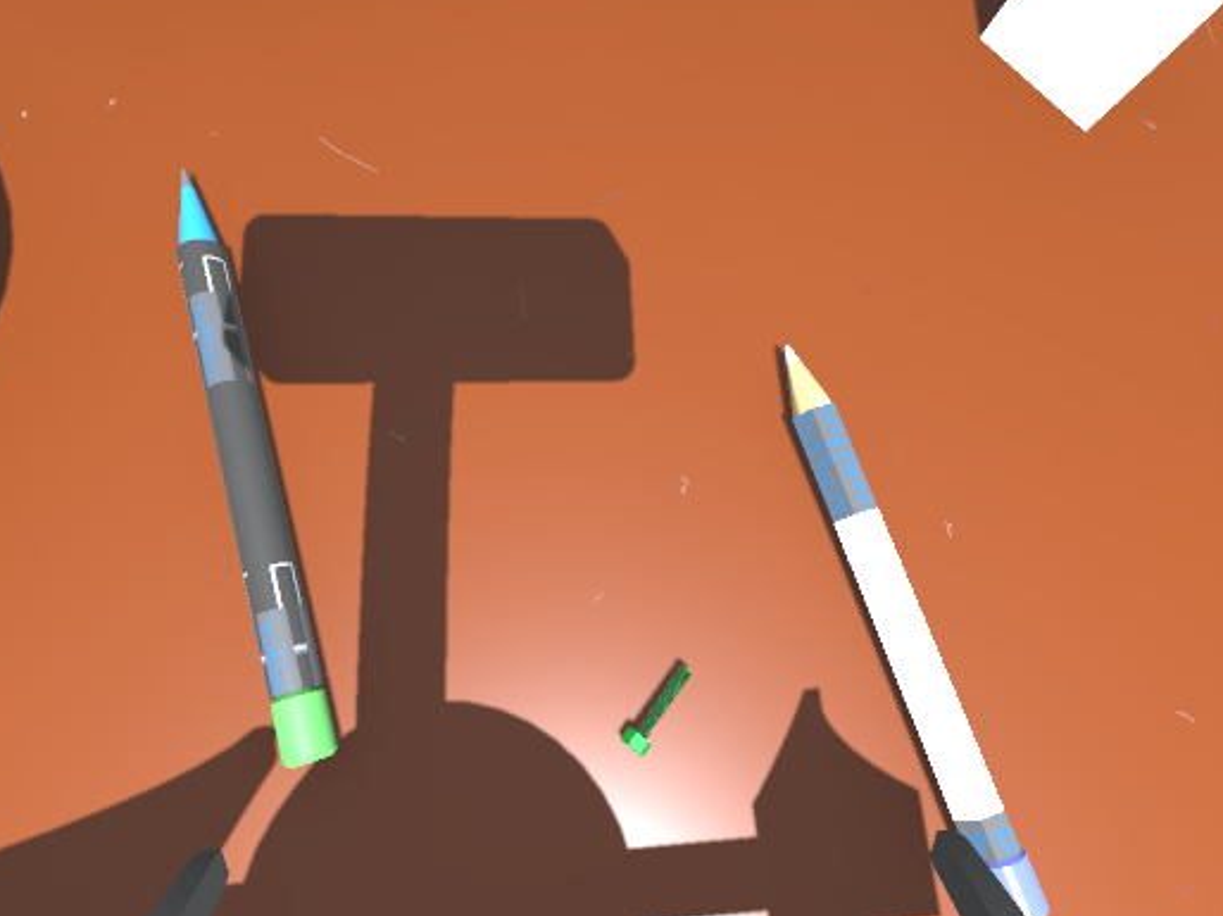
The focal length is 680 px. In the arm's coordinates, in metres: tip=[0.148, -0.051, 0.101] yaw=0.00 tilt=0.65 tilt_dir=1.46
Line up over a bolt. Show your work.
Bolt: at (655, 712)
Where the gripper would land if lowered vertically: (566, 806)
Offset right in the picture ≈ 0.017 m
Offset up in the picture ≈ 0.017 m
Picture right, in the arm's axes = (cos(yaw), sin(yaw)) = (cos(0.00), sin(0.00)) = (1.000, 0.000)
Picture up, in the arm's axes = (-sin(yaw), cos(yaw)) = (0.000, 1.000)
Move = offset right · picture right + offset up · picture up = 0.017 · (1.000, 0.000) + 0.017 · (0.000, 1.000) = (0.017, 0.017) m
Target = tip + move = (0.148, -0.051) + (0.017, 0.017) = (0.165, -0.034) m
Distance to move = √(0.017² + 0.017²) = 0.024 m
Lined up before the move (within 0.02 m)? 0.024 ≥ 0.02, so no
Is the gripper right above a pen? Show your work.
Pen: at (253, 493)
Where the gripper would land if lowered vertically: (566, 806)
Offset right in the picture ≈ -0.058 m
Offset up in the picture ≈ 0.058 m
Picture right, in the arm's axes = (cos(yaw), sin(yaw)) = (cos(0.00), sin(0.00)) = (1.000, 0.000)
Picture up, in the arm's axes = (-sin(yaw), cos(yaw)) = (0.000, 1.000)
Move = offset right · picture right + offset up · picture up = -0.058 · (1.000, 0.000) + 0.058 · (0.000, 1.000) = (-0.058, 0.058) m
Target = tip + move = (0.148, -0.051) + (-0.058, 0.058) = (0.090, 0.007) m
Distance to move = √((-0.058)² + 0.058²) = 0.082 m
Lined up (within 0.02 m)? 0.082 ≥ 0.02, so no
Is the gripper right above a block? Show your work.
Block: at (1117, 8)
Where the gripper would land if lowered vertically: (566, 806)
Offset right in the picture ≈ 0.126 m
Offset up in the picture ≈ 0.168 m
Picture right, in the arm's axes = (cos(yaw), sin(yaw)) = (cos(0.00), sin(0.00)) = (1.000, 0.000)
Picture up, in the arm's axes = (-sin(yaw), cos(yaw)) = (0.000, 1.000)
Move = offset right · picture right + offset up · picture up = 0.126 · (1.000, 0.000) + 0.168 · (0.000, 1.000) = (0.126, 0.168) m
Target = tip + move = (0.148, -0.051) + (0.126, 0.168) = (0.274, 0.117) m
Distance to move = √(0.126² + 0.168²) = 0.210 m
Lined up (within 0.02 m)? 0.210 ≥ 0.02, so no
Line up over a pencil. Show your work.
Pencil: at (910, 643)
Where the gripper would land if lowered vertically: (566, 806)
Offset right in the picture ≈ 0.065 m
Offset up in the picture ≈ 0.028 m
Picture right, in the arm's axes = (cos(yaw), sin(yaw)) = (cos(0.00), sin(0.00)) = (1.000, 0.000)
Picture up, in the arm's axes = (-sin(yaw), cos(yaw)) = (0.000, 1.000)
Move = offset right · picture right + offset up · picture up = 0.065 · (1.000, 0.000) + 0.028 · (0.000, 1.000) = (0.065, 0.028) m
Target = tip + move = (0.148, -0.051) + (0.065, 0.028) = (0.213, -0.023) m
Distance to move = √(0.065² + 0.028²) = 0.071 m
Lined up before the move (within 0.02 m)? 0.071 ≥ 0.02, so no
